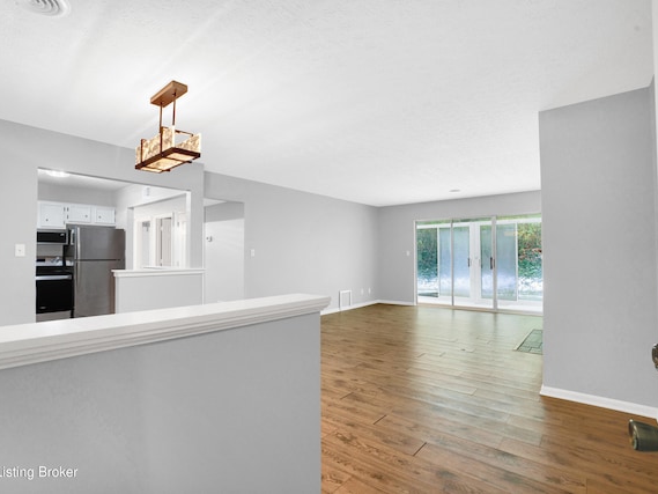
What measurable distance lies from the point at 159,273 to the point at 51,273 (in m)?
3.75

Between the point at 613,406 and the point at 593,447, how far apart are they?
28.2 inches

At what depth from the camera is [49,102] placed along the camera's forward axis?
2.69 m

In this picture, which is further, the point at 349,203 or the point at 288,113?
the point at 349,203

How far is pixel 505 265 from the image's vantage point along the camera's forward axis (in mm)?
7228

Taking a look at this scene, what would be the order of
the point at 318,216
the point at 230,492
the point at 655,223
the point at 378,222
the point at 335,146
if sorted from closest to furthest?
the point at 230,492 < the point at 655,223 < the point at 335,146 < the point at 318,216 < the point at 378,222

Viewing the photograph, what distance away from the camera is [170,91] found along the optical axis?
93.4 inches

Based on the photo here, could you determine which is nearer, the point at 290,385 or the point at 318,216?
the point at 290,385

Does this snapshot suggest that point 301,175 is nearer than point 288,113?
No

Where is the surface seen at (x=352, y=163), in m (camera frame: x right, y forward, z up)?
(0.31, 4.65, 1.16)

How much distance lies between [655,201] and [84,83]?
418cm

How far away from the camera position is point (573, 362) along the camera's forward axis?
275cm

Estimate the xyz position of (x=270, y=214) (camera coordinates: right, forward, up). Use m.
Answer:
(-1.06, 5.94, 0.58)

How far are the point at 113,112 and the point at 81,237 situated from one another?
3657 mm

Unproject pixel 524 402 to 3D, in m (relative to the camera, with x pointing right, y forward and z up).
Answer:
(1.56, 2.73, -1.24)

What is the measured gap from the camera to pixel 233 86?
8.13 ft

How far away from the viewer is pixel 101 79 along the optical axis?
235 cm

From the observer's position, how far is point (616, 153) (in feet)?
8.51

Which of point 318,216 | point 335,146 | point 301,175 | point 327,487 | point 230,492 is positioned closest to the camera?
point 230,492

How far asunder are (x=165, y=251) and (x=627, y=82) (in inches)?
273

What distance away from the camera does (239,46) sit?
78.9 inches

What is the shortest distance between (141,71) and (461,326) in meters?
5.43

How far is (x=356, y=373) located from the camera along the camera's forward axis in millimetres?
3372
